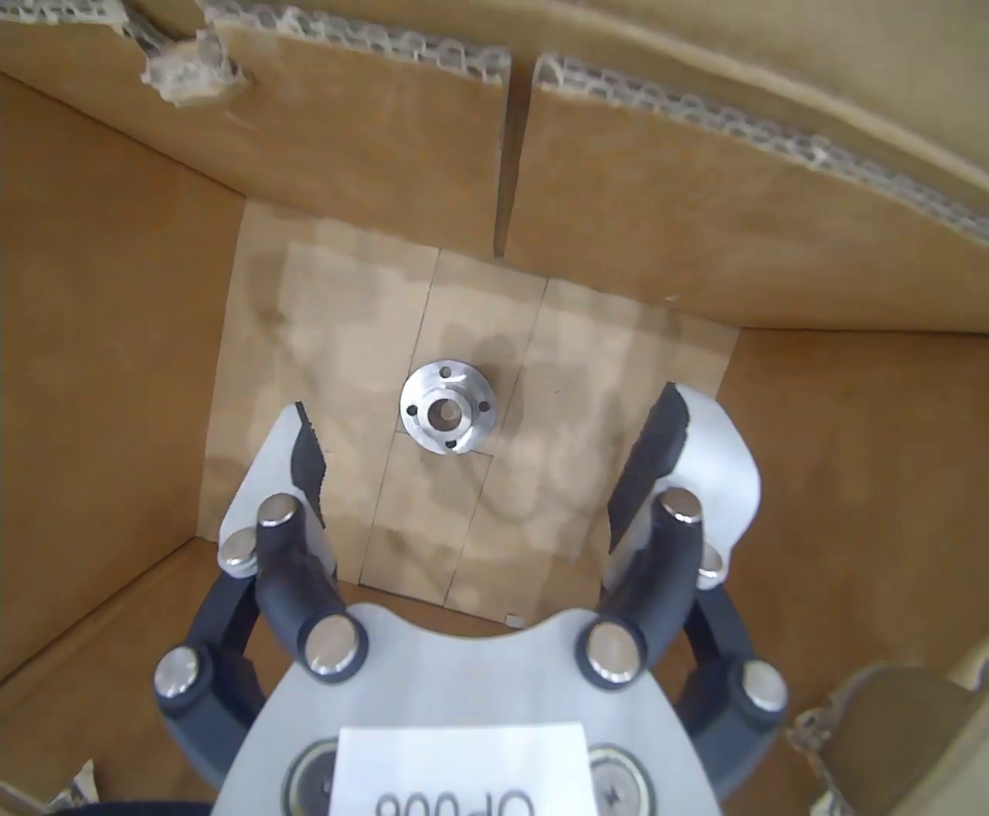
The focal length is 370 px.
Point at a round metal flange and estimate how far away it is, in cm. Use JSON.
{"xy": [448, 400], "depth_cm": 21.6}
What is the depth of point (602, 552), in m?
0.236
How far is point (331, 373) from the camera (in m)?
0.217
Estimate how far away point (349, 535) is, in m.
0.234
